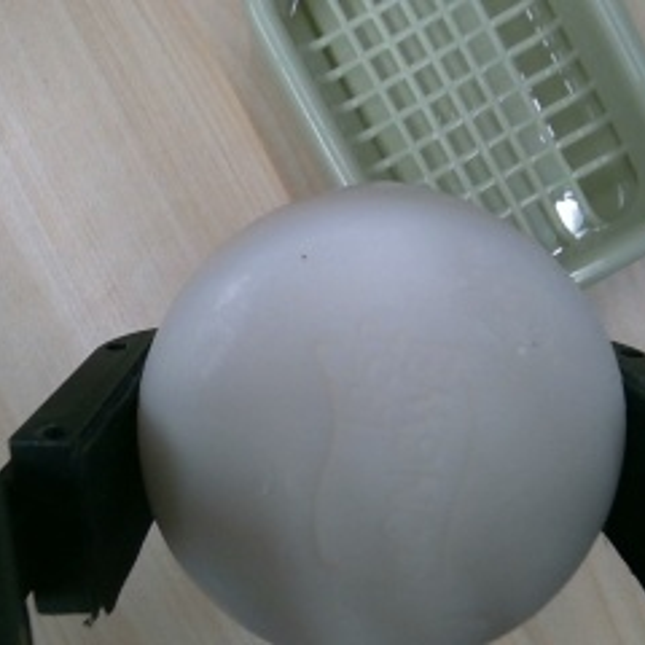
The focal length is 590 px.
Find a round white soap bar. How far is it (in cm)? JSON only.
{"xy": [382, 391], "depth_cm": 6.7}
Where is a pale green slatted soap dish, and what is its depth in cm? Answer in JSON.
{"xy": [490, 100], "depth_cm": 17.3}
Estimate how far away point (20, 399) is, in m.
0.193
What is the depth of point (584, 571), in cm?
18.9
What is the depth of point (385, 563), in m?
0.070
